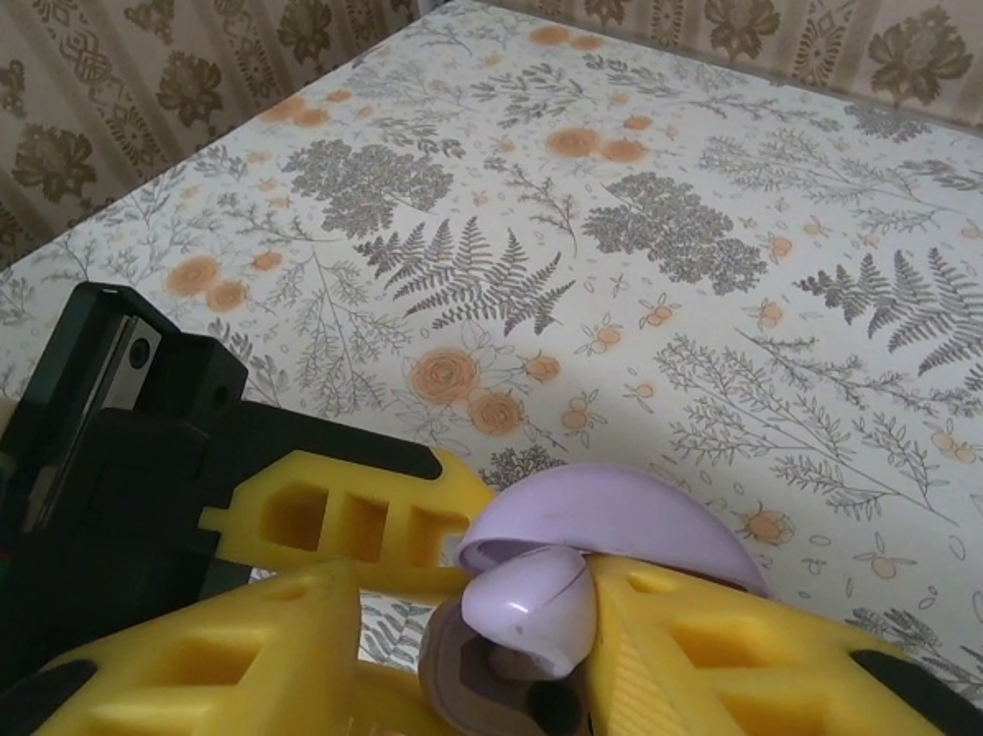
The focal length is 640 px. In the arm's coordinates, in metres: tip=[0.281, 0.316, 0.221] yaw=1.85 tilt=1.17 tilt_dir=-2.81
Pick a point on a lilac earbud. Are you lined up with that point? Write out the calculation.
Lilac earbud: at (533, 602)
Spot straight below the gripper: (469, 585)
Error right in the image ~ 0.009 m
Error up in the image ~ -0.006 m
Image right, in the arm's axes = (cos(yaw), sin(yaw)) = (cos(1.85), sin(1.85)) = (-0.276, 0.961)
Image up, in the arm's axes = (-sin(yaw), cos(yaw)) = (-0.961, -0.276)
Move = error right * image right + error up * image up = 0.009 * (-0.276, 0.961) + (-0.006) * (-0.961, -0.276) = (0.003, 0.010) m
New position = tip + move = (0.281, 0.316) + (0.003, 0.010) = (0.284, 0.326) m
Distance to move = sqrt(0.003**2 + 0.010**2) = 0.010 m
Lined up (within 0.02 m)? 0.010 < 0.02, so yes
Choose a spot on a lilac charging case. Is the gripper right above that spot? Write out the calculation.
Lilac charging case: at (622, 515)
Spot straight below the gripper: (469, 585)
Error right in the image ~ 0.023 m
Error up in the image ~ 0.008 m
Image right, in the arm's axes = (cos(yaw), sin(yaw)) = (cos(1.85), sin(1.85)) = (-0.276, 0.961)
Image up, in the arm's axes = (-sin(yaw), cos(yaw)) = (-0.961, -0.276)
Move = error right * image right + error up * image up = 0.023 * (-0.276, 0.961) + 0.008 * (-0.961, -0.276) = (-0.014, 0.020) m
New position = tip + move = (0.281, 0.316) + (-0.014, 0.020) = (0.267, 0.336) m
Distance to move = sqrt((-0.014)**2 + 0.020**2) = 0.024 m
Lined up (within 0.02 m)? 0.024 >= 0.02, so no
